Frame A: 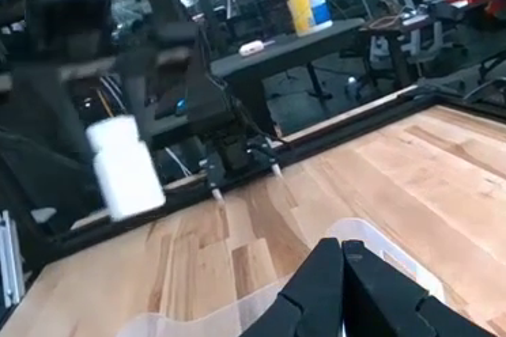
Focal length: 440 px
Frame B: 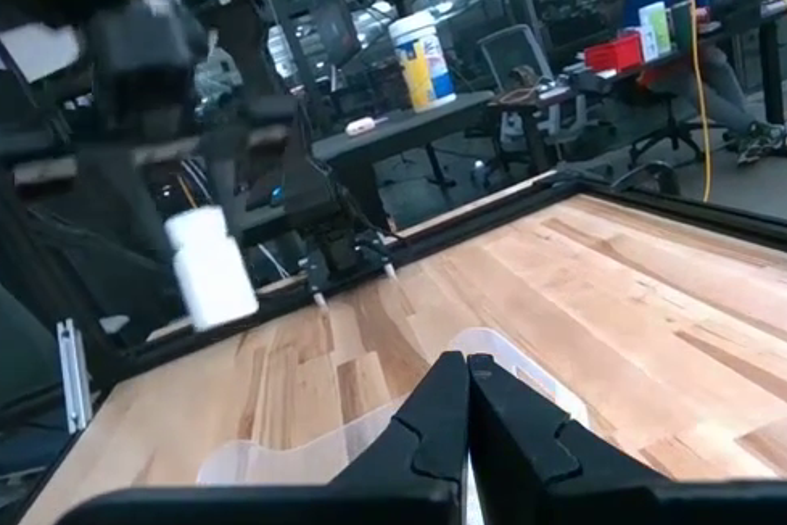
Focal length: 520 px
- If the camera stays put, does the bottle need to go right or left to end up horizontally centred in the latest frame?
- Right
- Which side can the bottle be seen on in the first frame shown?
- Left
